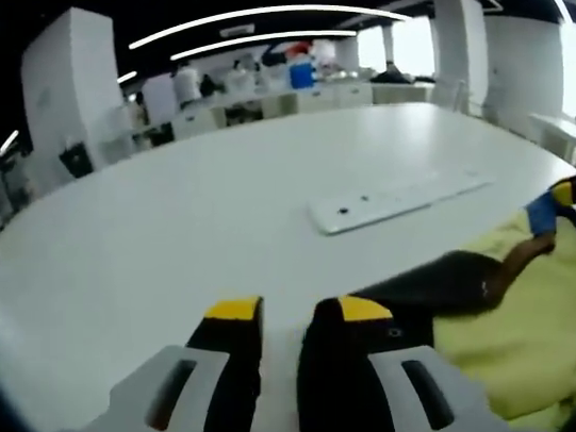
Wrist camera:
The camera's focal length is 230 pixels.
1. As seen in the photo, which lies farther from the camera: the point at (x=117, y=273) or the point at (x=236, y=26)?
point at (x=236, y=26)
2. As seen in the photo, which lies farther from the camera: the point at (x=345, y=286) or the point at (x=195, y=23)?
point at (x=195, y=23)
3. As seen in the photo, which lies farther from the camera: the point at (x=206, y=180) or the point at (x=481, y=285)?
point at (x=206, y=180)
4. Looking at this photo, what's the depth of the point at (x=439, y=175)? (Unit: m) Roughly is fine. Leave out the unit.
0.27
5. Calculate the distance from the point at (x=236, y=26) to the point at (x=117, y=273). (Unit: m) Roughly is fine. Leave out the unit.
6.32
